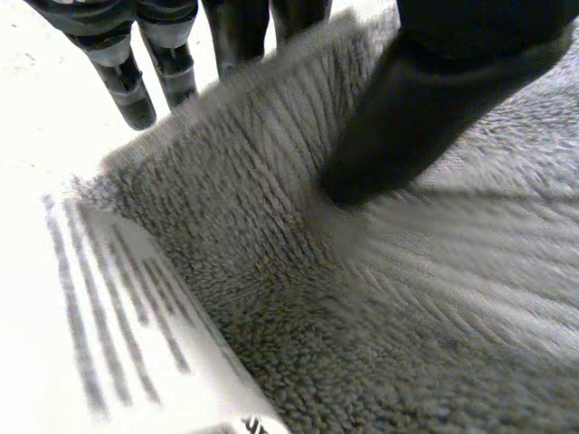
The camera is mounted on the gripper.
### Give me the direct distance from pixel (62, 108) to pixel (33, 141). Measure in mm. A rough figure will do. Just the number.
57

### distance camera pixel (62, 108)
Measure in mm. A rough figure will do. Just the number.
466

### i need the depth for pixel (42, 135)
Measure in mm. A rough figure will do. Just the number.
463

